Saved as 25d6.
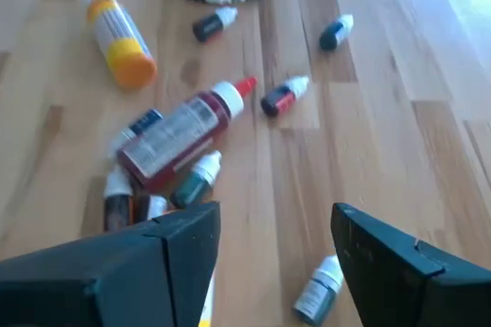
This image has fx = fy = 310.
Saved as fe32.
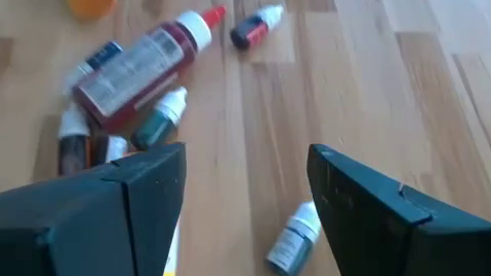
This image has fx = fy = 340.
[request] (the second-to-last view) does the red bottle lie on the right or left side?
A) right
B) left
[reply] B
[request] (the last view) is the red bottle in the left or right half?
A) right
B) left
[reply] B
